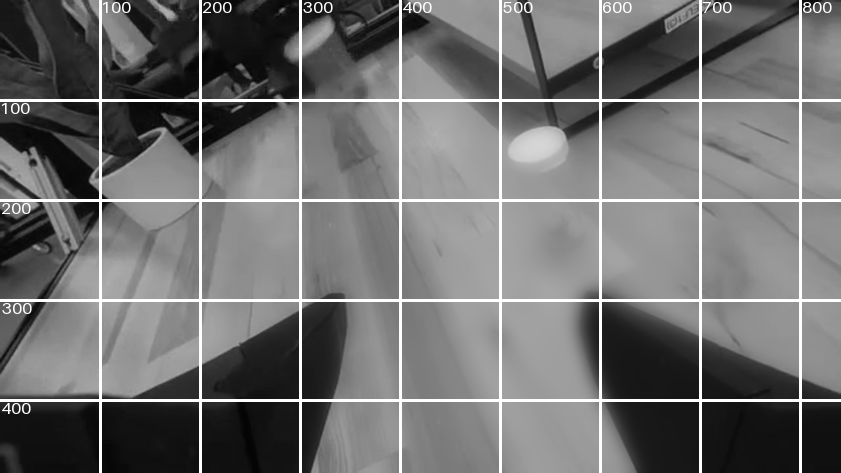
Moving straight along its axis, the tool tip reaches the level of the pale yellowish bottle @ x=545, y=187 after ten centimetres.
